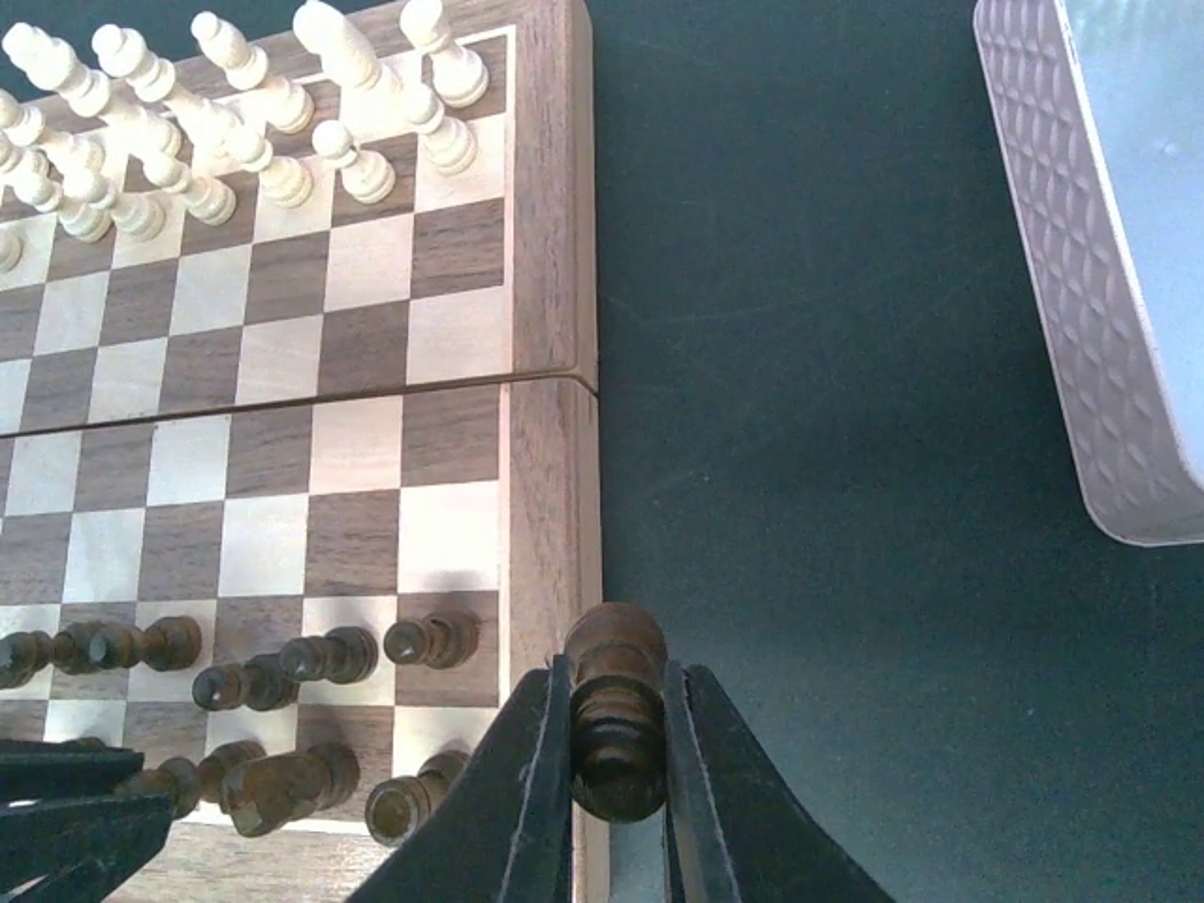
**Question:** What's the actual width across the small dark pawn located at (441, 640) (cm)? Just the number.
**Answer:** 1.3

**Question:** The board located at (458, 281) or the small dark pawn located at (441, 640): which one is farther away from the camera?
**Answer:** board

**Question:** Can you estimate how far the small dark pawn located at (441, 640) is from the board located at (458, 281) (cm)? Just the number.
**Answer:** 10.5

